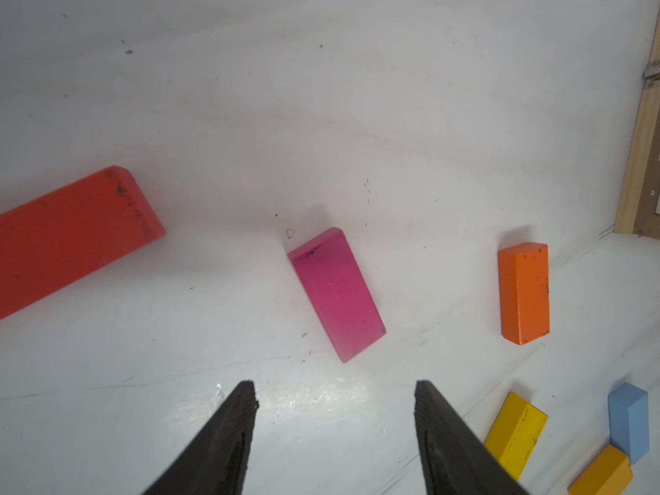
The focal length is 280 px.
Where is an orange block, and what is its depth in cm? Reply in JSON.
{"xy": [524, 294], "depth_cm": 18.2}
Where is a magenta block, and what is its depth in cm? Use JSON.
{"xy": [336, 294], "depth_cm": 13.7}
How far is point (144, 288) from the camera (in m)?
0.123
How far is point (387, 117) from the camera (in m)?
0.152
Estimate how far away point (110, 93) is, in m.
0.112
